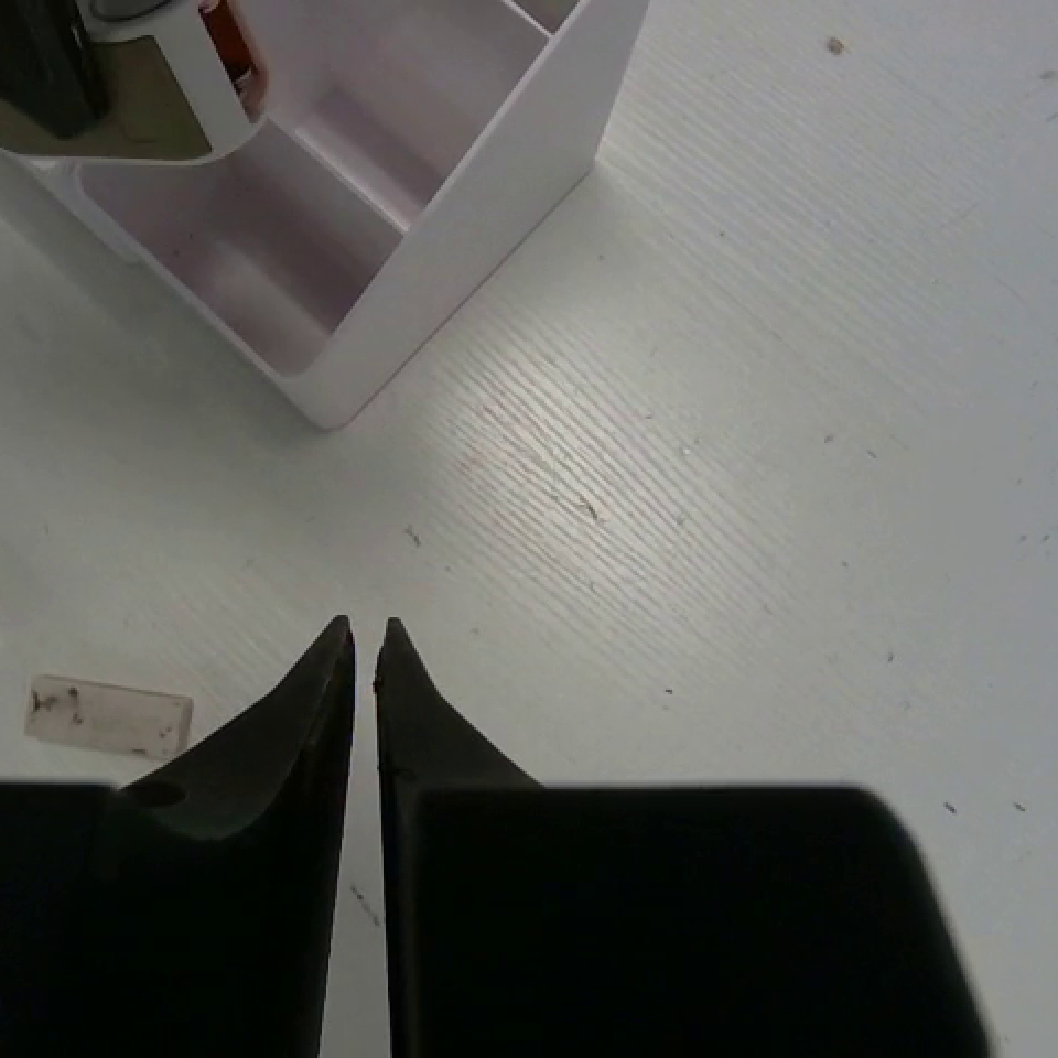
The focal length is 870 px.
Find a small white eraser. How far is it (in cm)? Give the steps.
Pixel: (80, 715)
Opposite edges: (30, 706), (189, 731)
Apparent size = sqrt((189 - 30)^2 + (731 - 706)^2) = 161 px
Physical size ≈ 5.8 cm
Distance = focal length * physical size / apparent size = 870 * 5.8 / 161 = 31.3 cm
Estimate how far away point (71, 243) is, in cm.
31.9
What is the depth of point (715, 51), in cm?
30.8
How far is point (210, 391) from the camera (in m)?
0.310
